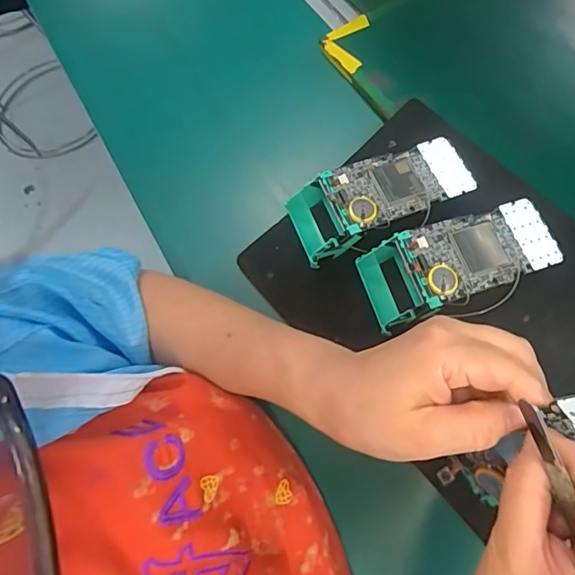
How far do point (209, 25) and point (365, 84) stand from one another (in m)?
0.770

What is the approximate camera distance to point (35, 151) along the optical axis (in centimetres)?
156.5

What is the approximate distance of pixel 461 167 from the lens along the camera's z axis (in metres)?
0.437

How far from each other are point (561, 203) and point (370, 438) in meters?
0.303

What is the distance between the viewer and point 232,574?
30.0 cm

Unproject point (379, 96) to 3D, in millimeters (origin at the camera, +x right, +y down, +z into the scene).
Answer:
(100, -211, 498)

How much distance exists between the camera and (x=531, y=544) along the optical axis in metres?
0.225

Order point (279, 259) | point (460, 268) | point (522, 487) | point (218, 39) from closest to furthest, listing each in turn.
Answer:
point (522, 487)
point (460, 268)
point (279, 259)
point (218, 39)

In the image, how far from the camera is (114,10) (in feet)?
3.586

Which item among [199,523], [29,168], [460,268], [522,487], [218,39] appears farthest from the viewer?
[29,168]

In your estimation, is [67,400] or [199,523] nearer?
[67,400]

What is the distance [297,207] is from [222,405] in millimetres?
201

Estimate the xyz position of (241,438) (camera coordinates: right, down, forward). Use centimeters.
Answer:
(-2.4, 8.9, 33.6)

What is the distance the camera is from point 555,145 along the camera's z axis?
440 mm

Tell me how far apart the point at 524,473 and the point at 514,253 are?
21.3 centimetres

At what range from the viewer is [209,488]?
31.2 centimetres

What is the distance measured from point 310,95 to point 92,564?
114.4cm

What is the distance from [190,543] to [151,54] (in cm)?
121.1

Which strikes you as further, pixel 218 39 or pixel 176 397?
pixel 218 39

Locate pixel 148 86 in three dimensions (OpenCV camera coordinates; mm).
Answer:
(-362, -541, 1295)

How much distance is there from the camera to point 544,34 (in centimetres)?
47.9

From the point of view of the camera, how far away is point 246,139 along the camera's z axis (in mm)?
1407

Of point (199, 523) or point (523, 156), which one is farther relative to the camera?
point (523, 156)
